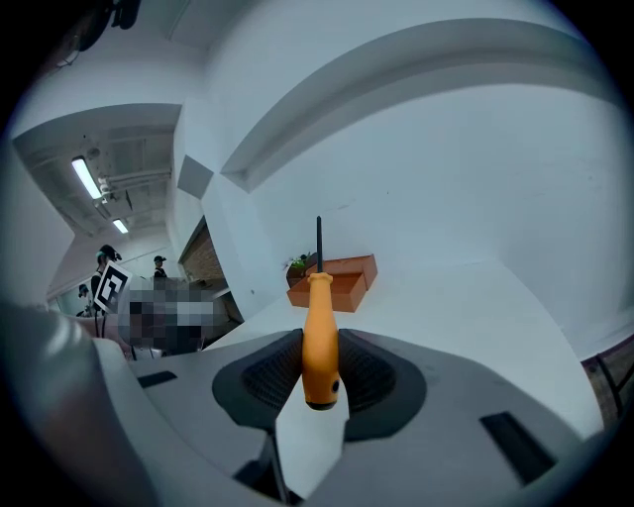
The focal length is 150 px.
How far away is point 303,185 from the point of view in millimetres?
698

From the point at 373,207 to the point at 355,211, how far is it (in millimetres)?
80

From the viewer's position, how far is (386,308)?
1.252ft

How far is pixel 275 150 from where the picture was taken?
723mm

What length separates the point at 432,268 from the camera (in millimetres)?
484

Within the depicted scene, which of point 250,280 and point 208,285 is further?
point 208,285

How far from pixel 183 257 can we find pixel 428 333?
5.291 meters

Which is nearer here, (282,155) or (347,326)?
(347,326)

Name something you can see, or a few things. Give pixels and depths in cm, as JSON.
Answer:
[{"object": "orange box-shaped container", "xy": [337, 280], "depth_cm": 57.7}, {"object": "orange-handled screwdriver", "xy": [319, 328], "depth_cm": 10.4}]

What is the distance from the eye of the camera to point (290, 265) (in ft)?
2.360

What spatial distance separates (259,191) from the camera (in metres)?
0.892

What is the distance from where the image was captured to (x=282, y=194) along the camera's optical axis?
30.99 inches

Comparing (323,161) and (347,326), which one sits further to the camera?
(323,161)

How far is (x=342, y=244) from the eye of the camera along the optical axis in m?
0.677

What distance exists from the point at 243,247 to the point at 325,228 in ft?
1.792

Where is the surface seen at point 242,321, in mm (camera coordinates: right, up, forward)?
(-1127, -1001, 1968)

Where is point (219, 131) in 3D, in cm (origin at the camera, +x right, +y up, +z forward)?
(-62.7, 78.0, 68.5)

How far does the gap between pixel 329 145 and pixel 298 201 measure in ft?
1.010
